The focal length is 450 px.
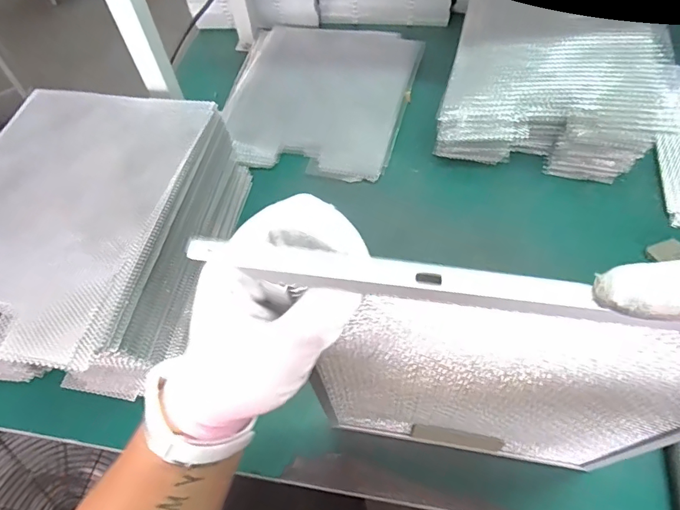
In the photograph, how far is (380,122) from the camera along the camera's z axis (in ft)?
2.347

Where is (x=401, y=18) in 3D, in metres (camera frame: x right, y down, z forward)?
(0.118, -0.454, 0.868)

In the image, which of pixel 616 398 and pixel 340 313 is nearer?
pixel 340 313

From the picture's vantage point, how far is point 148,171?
54.2cm

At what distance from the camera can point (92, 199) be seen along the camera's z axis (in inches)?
20.61

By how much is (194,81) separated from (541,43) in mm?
569

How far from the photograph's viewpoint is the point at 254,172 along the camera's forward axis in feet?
2.218

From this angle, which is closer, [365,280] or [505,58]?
[365,280]

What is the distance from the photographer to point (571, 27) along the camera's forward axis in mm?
644

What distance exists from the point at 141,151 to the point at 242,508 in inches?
16.95

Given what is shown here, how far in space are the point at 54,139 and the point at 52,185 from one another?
0.060 meters

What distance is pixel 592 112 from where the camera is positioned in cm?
53.9

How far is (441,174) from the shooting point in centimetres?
67.5

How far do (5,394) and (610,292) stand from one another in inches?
24.30

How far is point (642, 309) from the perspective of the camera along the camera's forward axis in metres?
0.148

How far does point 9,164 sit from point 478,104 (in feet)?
1.843

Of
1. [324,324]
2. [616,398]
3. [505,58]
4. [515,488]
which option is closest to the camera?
[324,324]

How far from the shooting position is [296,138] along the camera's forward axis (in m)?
0.719

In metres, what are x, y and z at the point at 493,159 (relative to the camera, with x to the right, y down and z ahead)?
(0.221, -0.138, 0.652)

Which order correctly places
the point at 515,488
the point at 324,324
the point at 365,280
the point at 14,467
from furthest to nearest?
the point at 14,467 > the point at 515,488 > the point at 324,324 > the point at 365,280

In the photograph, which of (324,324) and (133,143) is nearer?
(324,324)

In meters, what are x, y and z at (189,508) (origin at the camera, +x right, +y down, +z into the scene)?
(-0.093, 0.157, 0.280)

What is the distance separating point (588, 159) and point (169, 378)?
60.0 centimetres
